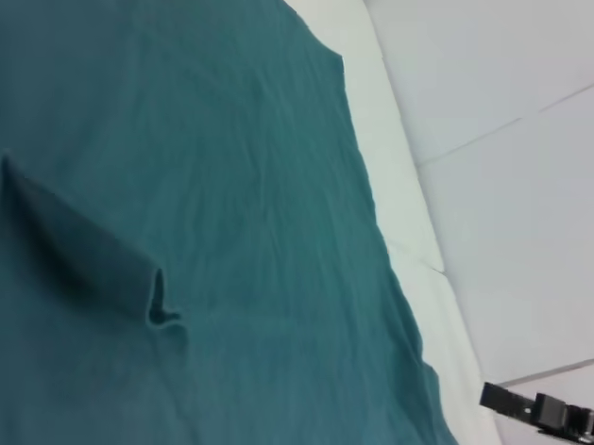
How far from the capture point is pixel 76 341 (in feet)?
0.857

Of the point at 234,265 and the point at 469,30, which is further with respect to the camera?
the point at 469,30

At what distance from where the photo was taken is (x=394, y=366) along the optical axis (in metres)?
0.568

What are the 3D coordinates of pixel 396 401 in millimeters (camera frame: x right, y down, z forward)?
(93, 168, 540)

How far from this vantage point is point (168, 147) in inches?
15.33

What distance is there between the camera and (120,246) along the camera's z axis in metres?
0.239

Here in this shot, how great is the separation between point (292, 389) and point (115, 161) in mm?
195

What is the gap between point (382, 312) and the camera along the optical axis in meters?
0.595

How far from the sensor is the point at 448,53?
101.1 centimetres

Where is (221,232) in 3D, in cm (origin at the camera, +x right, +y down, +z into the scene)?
(-5.3, 0.7, 40.2)

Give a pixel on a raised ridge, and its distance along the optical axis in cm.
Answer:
(150, 299), 25.3 cm

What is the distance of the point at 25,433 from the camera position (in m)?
0.222

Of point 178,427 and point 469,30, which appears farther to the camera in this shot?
point 469,30

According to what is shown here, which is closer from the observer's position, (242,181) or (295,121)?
(242,181)

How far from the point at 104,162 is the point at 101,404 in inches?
5.44

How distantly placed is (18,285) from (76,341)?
0.037 metres

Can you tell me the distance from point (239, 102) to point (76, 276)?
0.273 m

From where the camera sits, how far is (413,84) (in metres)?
1.037
